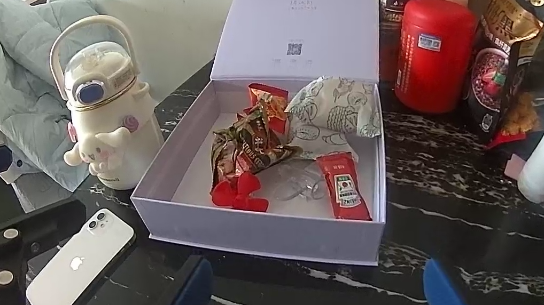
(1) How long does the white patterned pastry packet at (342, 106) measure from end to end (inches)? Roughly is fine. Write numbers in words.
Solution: Four inches
